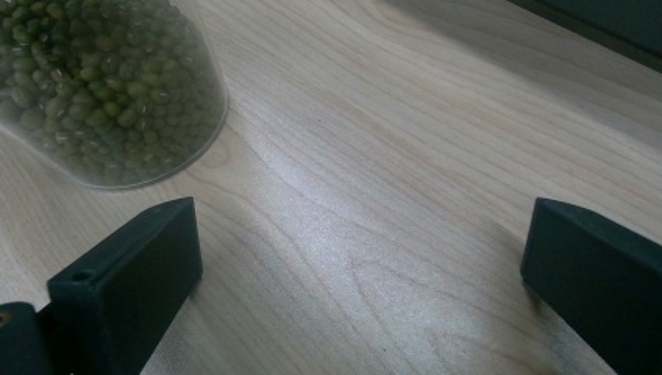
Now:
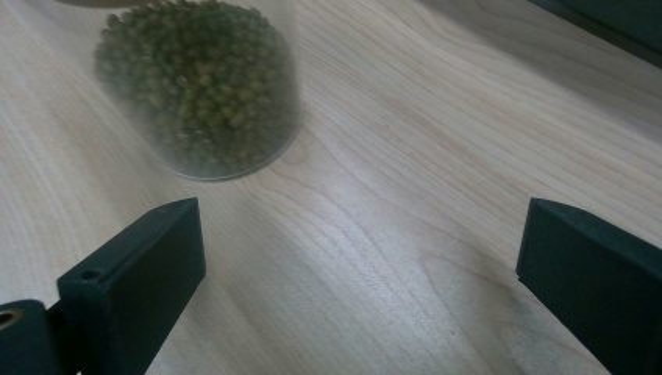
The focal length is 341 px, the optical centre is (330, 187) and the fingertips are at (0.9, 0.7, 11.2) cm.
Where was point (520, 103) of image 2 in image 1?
[464, 91]
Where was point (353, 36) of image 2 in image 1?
[287, 27]
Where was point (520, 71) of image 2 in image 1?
[465, 56]
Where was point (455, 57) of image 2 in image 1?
[395, 44]
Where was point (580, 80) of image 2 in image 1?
[527, 64]
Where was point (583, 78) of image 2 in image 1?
[530, 62]
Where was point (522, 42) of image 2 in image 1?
[467, 27]
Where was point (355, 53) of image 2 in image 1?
[288, 45]
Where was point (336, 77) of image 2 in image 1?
[266, 70]
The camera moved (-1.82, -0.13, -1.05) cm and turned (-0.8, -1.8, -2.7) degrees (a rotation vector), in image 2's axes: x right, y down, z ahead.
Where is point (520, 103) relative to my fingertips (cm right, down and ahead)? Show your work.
In image 1: (464, 91)
Lens distortion: small
With the camera's turn undone = (464, 91) rotated by (0.8, 1.8, 2.7) degrees = (482, 91)
Disparity in x = 482 − 520 = -38 px
Pixels from centre = 482 − 330 = 152 px
Depth = (focal length × move right − pixels from centre × move ahead) / disparity = (341 × (-1.82) − 152 × (-1.05)) / (-38) = (-620.62 − (-159.6)) / (-38) = -461.02 / (-38) = 12.1 cm
Right of the camera = (x − centre x) × depth / focal length = (520 − 330) × 12.1 / 341 = 6.7 cm
Down from the camera = (y − centre y) × depth / focal length = (103 − 187) × 12.1 / 341 = -3.0 cm
Offset = (right, down, depth) − fingertips = (6.7, -3.0, 12.1) − (0.9, 0.7, 11.2) = (5.8, -3.7, 0.9) cm
If I closed now, would that point be between the fingertips? no
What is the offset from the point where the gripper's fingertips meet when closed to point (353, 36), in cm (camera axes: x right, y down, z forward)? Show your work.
In image 1: (287, 27)
Lens distortion: small
With the camera's turn undone = (287, 27) rotated by (0.8, 1.8, 2.7) degrees = (305, 20)
Disparity in x = 305 − 353 = -48 px
Pixels from centre = 305 − 330 = -25 px
Depth = (focal length × move right − pixels from centre × move ahead) / disparity = (341 × (-1.82) − (-25) × (-1.05)) / (-48) = (-620.62 − 26.25) / (-48) = -646.87 / (-48) = 13.5 cm
Right of the camera = (x − centre x) × depth / focal length = (353 − 330) × 13.5 / 341 = 0.9 cm
Down from the camera = (y − centre y) × depth / focal length = (36 − 187) × 13.5 / 341 = -6.0 cm
Offset = (right, down, depth) − fingertips = (0.9, -6.0, 13.5) − (0.9, 0.7, 11.2) = (0.0, -6.7, 2.3) cm
If I closed now, would that point be between the fingertips? no
